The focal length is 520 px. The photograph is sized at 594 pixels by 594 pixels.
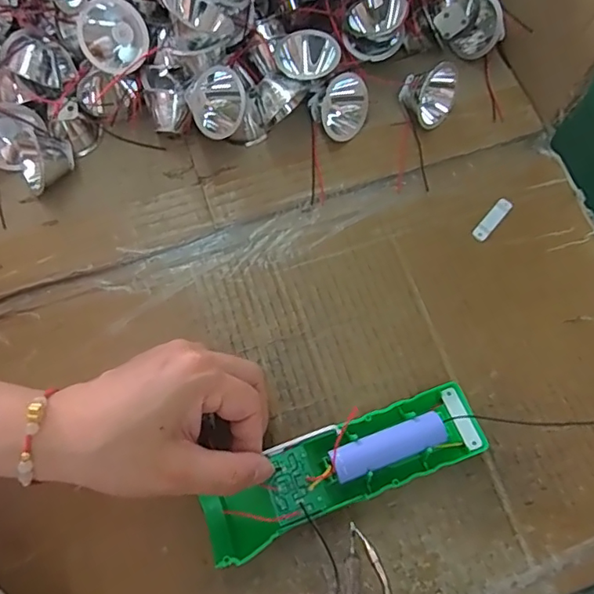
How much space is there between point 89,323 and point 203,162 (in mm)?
135

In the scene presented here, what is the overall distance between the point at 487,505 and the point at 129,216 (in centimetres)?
28.5

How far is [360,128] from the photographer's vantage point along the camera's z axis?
0.372 m

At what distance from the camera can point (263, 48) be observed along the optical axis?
0.367 metres

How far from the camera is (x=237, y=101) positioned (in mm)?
334

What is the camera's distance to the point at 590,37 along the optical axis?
0.313m

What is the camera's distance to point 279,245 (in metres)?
0.353

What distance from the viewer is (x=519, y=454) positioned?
30.4cm

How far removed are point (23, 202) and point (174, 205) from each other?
0.100 metres

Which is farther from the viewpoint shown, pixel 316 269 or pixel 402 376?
pixel 316 269

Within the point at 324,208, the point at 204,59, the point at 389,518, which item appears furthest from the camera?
the point at 324,208

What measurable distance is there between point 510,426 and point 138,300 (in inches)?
9.61

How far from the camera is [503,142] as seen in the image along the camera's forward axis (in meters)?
0.369

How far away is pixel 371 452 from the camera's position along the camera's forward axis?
0.284 meters

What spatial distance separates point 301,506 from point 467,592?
102 mm

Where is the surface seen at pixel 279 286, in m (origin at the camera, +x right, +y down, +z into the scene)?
(-0.012, -0.007, 0.345)

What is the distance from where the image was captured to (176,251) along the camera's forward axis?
0.348 m

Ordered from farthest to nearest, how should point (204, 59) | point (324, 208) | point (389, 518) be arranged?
1. point (324, 208)
2. point (204, 59)
3. point (389, 518)

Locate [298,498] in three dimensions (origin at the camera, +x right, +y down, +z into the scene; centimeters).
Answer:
(0.1, 10.7, 27.8)

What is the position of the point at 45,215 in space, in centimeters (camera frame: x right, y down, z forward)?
(-16.7, -5.4, 34.8)

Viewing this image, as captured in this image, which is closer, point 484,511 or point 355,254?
point 484,511

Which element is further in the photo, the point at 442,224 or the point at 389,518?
the point at 442,224

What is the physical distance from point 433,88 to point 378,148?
54mm
